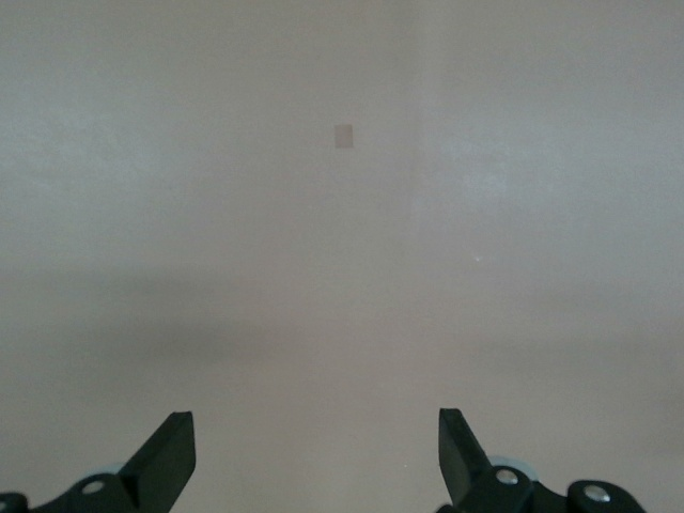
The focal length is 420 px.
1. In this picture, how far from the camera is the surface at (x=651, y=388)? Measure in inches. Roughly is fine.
~24 in
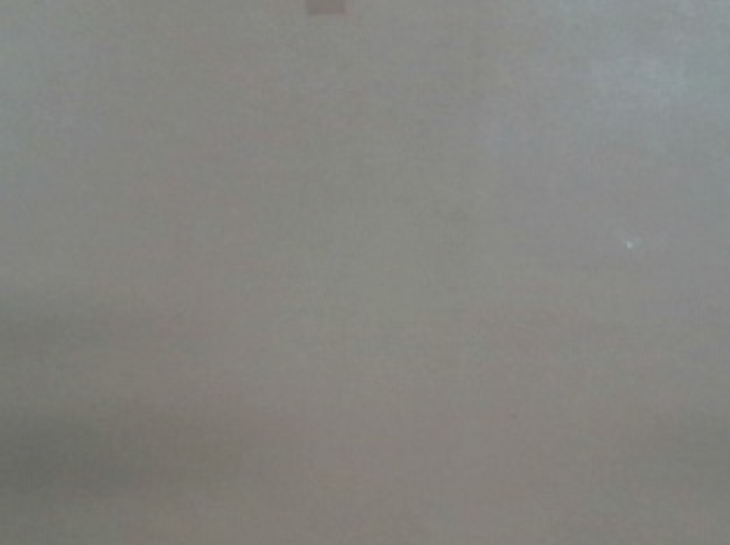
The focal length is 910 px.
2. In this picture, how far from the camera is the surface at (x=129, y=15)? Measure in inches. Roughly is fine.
~21 in
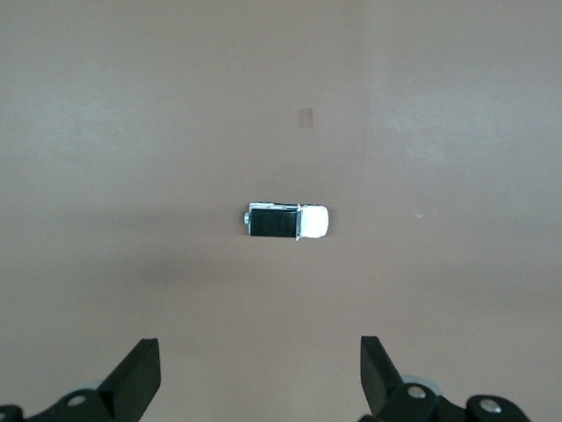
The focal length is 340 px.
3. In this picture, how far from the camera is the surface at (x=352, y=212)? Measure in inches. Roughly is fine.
~22 in
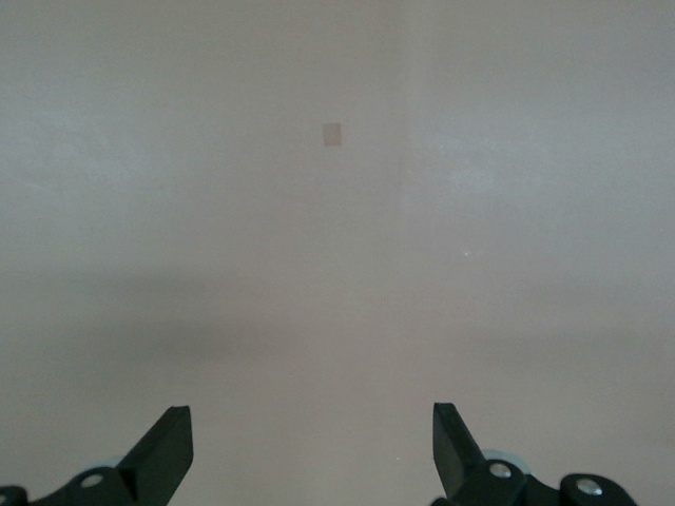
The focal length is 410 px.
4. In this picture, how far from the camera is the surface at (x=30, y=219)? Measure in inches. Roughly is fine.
~21 in
